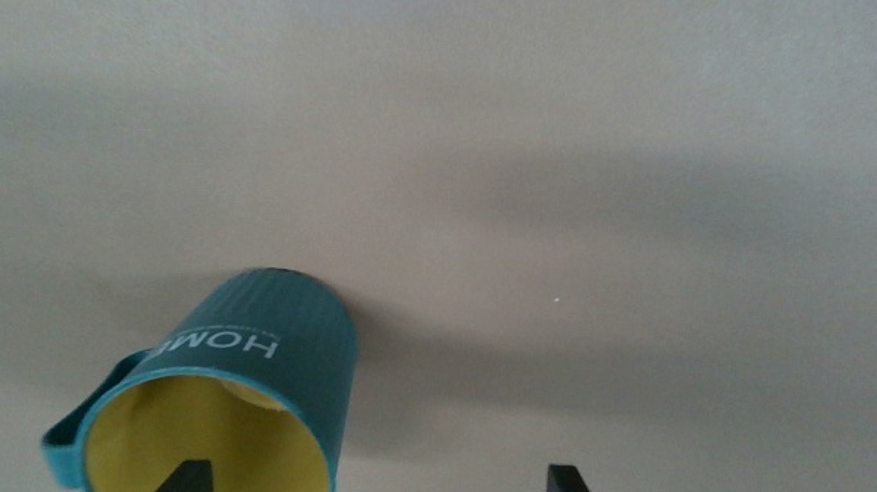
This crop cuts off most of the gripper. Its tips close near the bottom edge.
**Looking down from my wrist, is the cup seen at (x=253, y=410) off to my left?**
Yes.

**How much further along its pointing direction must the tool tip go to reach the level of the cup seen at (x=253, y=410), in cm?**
Roughly 11 cm ahead of the tips.

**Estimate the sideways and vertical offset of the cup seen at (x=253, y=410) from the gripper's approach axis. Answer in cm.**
Move the gripper 7 cm left and 2 cm down.

